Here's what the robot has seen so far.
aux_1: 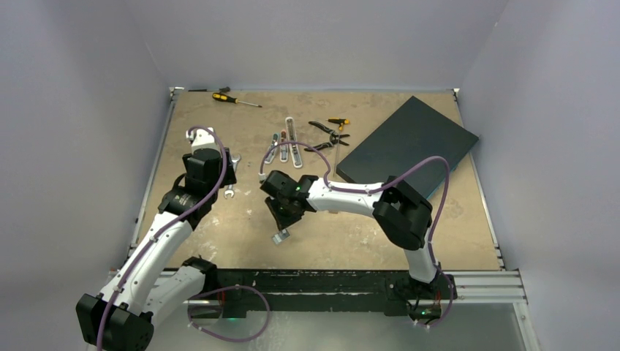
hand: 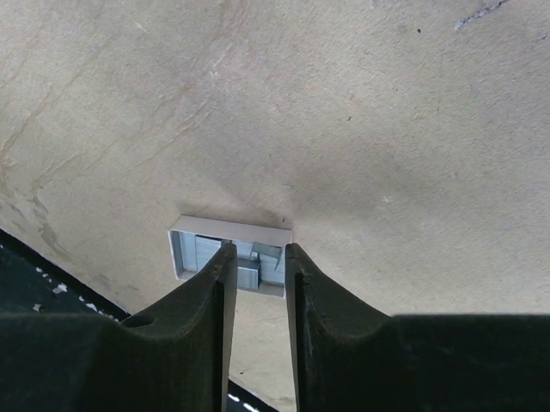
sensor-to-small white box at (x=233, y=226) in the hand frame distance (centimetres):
17
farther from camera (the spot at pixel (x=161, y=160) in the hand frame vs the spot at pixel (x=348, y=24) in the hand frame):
spot at pixel (x=161, y=160) in the hand frame
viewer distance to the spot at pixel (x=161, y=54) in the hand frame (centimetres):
14
